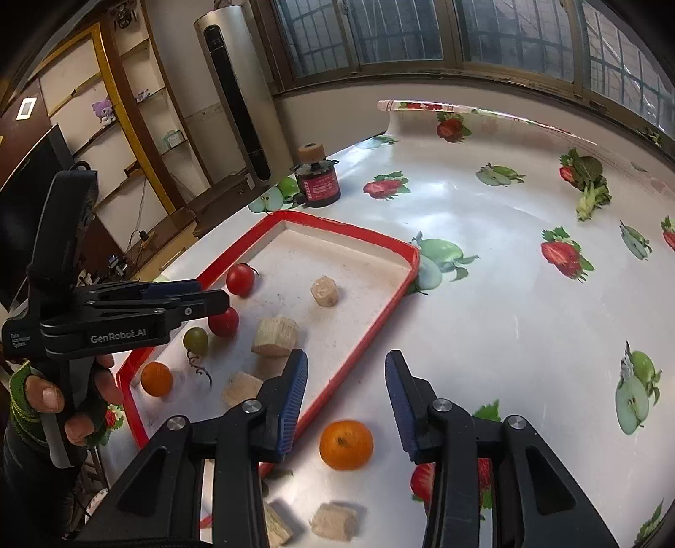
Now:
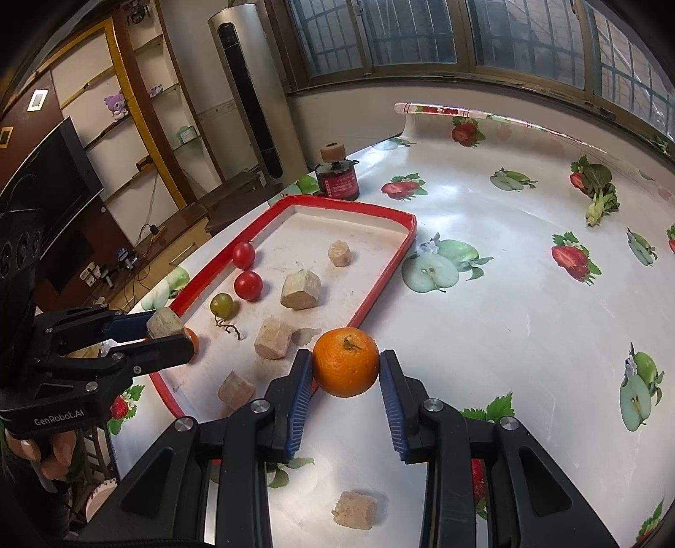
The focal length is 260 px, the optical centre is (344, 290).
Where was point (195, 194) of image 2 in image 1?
[184, 199]
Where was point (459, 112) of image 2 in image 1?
[443, 107]
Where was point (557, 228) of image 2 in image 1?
[547, 224]
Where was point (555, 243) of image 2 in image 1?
[545, 239]
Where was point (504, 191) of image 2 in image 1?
[491, 187]
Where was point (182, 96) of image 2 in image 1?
[169, 100]
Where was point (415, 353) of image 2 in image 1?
hidden
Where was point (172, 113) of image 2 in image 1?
[159, 118]
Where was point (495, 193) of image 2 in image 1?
[482, 189]
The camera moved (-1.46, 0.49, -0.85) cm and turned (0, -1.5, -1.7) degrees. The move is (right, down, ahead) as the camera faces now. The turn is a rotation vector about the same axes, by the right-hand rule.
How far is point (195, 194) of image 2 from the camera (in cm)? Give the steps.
Match in image 1: (184, 199)
Lens distortion: too large to triangulate
Estimated depth ≈ 178.4 cm
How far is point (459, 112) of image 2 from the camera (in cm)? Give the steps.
Match in image 1: (443, 107)
Lens distortion: too large to triangulate
Estimated depth ≈ 36.9 cm
